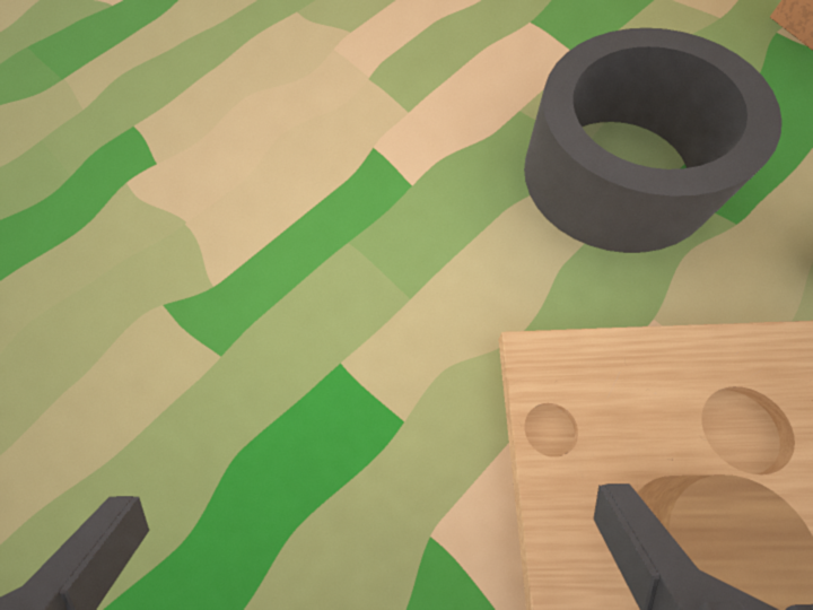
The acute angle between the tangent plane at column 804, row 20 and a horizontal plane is 90°.
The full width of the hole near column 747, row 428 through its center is 1.4 inches.
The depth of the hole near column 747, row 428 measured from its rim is 0.3 inches.
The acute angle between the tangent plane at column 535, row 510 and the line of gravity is 90°.
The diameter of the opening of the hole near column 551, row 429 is 0.9 inches.
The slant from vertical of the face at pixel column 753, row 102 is 90°.
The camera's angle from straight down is 23°.
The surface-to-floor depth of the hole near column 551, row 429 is 0.2 inches.
